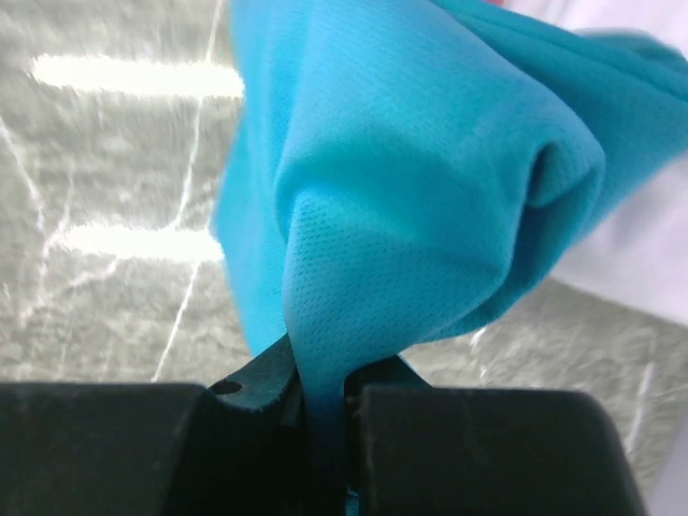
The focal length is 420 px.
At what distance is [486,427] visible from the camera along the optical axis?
3.2 centimetres

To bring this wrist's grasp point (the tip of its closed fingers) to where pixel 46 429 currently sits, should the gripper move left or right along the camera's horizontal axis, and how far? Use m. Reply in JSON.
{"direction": "left", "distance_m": 0.018}

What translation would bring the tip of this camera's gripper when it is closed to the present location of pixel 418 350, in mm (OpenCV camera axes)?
(57, 56, 182)

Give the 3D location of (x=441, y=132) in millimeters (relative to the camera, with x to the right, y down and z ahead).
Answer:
(17, -24, 82)

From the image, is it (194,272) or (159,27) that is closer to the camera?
(159,27)

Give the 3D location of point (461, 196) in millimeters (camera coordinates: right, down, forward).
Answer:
(21, -12, 82)

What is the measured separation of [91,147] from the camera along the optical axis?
0.282m

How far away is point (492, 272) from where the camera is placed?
85mm

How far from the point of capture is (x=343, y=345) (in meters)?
0.086

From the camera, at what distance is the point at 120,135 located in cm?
27.9

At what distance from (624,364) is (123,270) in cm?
39.4

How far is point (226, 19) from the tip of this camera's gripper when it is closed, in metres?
0.204

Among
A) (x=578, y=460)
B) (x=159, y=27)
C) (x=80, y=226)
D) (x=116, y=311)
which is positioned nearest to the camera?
(x=578, y=460)

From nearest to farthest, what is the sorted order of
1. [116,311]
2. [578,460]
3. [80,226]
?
1. [578,460]
2. [80,226]
3. [116,311]

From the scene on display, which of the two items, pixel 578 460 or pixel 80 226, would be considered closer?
pixel 578 460

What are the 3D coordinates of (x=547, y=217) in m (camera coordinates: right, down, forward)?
(0.042, -0.008, 0.091)

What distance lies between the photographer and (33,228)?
0.997 ft

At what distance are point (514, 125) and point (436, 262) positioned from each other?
0.030 meters

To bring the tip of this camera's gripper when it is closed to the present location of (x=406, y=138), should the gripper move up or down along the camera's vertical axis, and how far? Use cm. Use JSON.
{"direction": "up", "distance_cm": 4.2}

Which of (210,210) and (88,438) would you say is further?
(210,210)

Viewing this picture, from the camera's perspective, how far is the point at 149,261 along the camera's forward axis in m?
0.311

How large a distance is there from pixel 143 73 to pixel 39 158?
0.320ft

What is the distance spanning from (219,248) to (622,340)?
31.3 cm

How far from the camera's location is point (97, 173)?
0.288 metres

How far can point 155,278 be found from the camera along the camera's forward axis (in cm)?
31.6

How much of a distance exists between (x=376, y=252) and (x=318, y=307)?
16 millimetres

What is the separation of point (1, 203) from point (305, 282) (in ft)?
1.056
